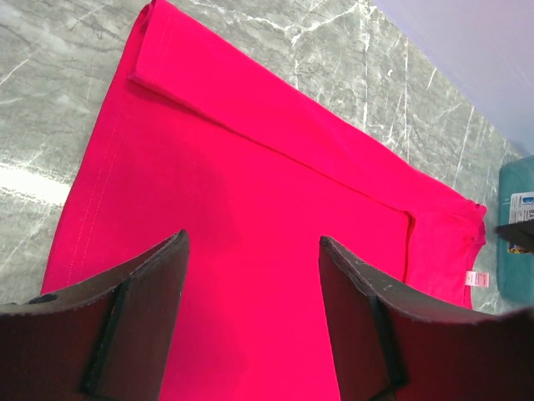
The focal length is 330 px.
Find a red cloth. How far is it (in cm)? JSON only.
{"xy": [206, 146], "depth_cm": 31.4}
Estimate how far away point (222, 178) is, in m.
0.32
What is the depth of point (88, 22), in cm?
26.6
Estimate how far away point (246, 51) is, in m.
0.35
